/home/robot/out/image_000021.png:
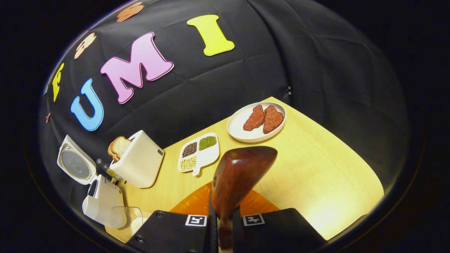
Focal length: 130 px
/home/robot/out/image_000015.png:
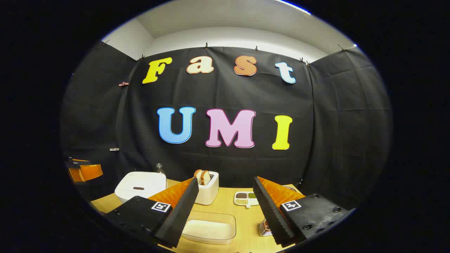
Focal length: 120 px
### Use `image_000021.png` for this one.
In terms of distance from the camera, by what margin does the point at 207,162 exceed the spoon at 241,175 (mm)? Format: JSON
{"result_mm": 281}

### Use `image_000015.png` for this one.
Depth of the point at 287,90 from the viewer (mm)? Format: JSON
{"result_mm": 820}

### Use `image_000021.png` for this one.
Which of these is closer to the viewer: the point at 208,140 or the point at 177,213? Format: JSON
{"result": "point at 177,213"}

